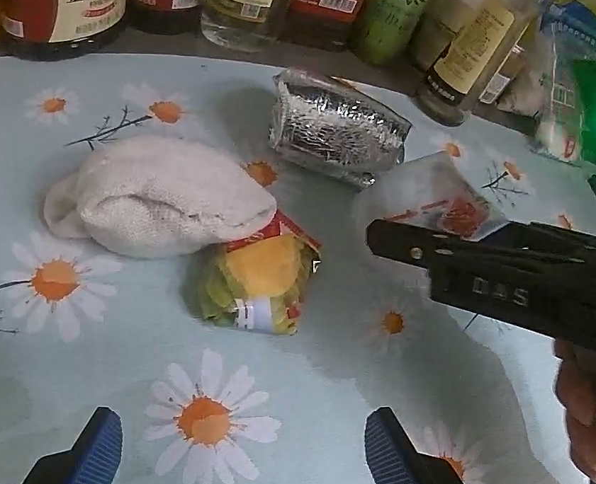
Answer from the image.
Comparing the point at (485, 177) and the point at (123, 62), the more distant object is the point at (485, 177).
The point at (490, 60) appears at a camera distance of 12.1 inches.
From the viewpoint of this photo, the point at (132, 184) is 6.5 inches away.
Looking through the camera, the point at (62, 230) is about 7.5 inches away.
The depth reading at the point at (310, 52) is 14.1 inches.
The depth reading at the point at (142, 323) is 7.4 inches.
